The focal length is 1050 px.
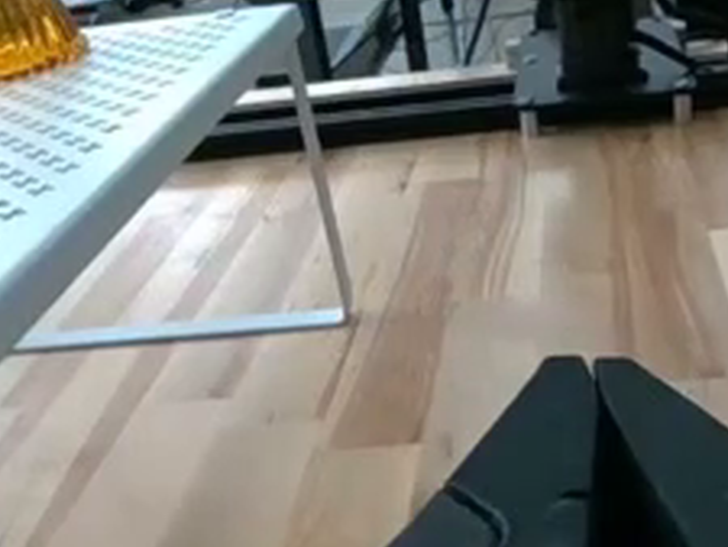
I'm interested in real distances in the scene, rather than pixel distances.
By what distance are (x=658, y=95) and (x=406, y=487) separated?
43.8 cm

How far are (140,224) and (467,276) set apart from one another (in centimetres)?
26.2

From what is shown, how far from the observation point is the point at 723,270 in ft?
1.683

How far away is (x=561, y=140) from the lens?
0.736 meters

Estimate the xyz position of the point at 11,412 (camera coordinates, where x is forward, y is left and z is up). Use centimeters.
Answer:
(52.5, 16.5, -6.6)

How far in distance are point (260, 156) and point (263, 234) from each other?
0.162 meters

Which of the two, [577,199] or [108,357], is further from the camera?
[577,199]

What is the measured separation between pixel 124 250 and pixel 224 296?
11.7cm

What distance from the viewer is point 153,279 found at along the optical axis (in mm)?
637

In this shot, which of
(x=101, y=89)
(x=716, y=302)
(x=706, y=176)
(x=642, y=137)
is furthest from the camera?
(x=642, y=137)

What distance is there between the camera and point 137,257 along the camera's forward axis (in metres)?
0.673

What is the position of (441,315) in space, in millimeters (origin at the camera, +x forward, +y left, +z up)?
(533, -41, -21)

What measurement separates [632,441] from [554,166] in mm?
622

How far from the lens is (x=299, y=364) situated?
0.516 meters

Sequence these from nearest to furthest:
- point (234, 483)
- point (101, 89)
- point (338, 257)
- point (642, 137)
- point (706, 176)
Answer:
point (101, 89)
point (234, 483)
point (338, 257)
point (706, 176)
point (642, 137)

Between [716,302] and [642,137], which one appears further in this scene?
[642,137]

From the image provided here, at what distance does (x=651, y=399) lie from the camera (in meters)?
0.092

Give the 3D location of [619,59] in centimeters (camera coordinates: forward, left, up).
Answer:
(74.4, -18.7, 15.6)

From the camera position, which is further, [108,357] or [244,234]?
[244,234]

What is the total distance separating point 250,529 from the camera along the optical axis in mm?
405

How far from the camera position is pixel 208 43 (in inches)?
16.87

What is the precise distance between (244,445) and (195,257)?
220mm

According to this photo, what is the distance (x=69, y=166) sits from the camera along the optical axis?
30.6 cm
